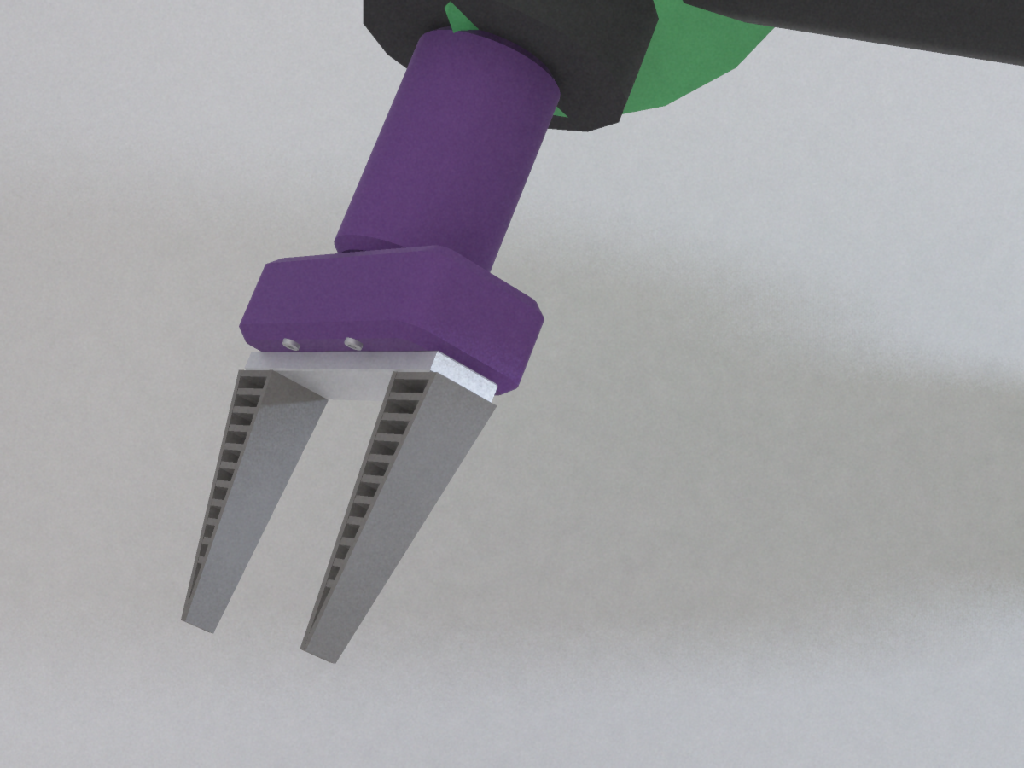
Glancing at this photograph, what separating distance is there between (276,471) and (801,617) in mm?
203

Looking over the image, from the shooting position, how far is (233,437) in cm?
58.4

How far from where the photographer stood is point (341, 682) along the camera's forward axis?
2.202 ft

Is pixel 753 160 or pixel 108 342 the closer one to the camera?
pixel 108 342

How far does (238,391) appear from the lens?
587 mm

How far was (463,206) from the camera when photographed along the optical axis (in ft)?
1.79

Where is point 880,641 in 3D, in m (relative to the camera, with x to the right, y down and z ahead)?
(0.123, 0.086, 0.676)

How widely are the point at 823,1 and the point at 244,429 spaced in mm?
199

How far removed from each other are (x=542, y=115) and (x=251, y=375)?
11.2cm

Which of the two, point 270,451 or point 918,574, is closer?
point 270,451

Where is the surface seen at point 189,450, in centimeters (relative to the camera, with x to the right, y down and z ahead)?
(-11.6, 2.4, 72.9)

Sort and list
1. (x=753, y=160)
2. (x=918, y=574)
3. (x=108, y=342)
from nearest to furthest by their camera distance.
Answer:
1. (x=918, y=574)
2. (x=108, y=342)
3. (x=753, y=160)

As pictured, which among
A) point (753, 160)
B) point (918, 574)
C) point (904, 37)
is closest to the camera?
point (904, 37)

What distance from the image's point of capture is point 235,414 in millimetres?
586

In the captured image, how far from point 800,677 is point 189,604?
216 mm

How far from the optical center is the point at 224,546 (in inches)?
22.31

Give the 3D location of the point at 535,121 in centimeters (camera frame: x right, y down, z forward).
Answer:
(0.7, -7.3, 56.2)

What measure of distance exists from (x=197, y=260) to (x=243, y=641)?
0.17m

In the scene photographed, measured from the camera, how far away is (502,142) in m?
0.55

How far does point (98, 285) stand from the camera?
77.7cm

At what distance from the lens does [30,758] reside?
657 mm

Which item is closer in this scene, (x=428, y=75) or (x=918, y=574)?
(x=428, y=75)
